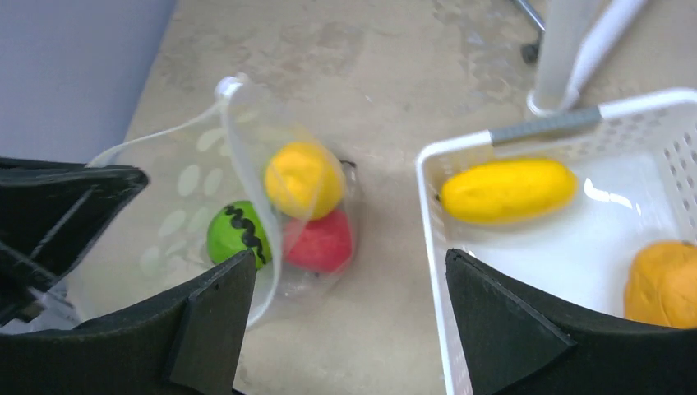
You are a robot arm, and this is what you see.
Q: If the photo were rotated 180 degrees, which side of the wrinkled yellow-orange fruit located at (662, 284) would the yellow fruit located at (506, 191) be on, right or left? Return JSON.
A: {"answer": "right"}
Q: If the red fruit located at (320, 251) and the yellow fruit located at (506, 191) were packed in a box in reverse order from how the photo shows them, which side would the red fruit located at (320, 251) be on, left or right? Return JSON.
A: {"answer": "right"}
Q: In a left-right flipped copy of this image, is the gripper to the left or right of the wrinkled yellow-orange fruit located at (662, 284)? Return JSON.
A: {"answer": "right"}
